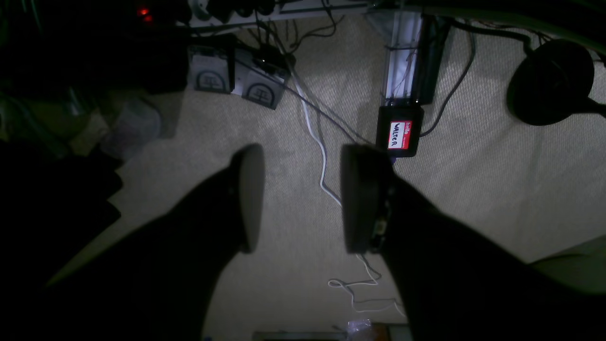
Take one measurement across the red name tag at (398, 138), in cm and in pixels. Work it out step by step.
Physical size: about 6.8 cm
Edge pixels: (397, 149), (401, 121)
Size in pixels = sqrt((401 - 397)^2 + (149 - 121)^2) = 28 px
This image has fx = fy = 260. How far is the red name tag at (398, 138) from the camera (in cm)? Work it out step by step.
Depth = focal length * physical size / size in pixels = 260 * 6.8 / 28 = 63.1 cm
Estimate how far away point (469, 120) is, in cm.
69.0
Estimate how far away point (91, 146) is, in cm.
73.4
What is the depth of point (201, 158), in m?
0.781
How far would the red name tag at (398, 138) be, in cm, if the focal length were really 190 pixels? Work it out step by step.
Depth = focal length * physical size / size in pixels = 190 * 6.8 / 28 = 46.1 cm
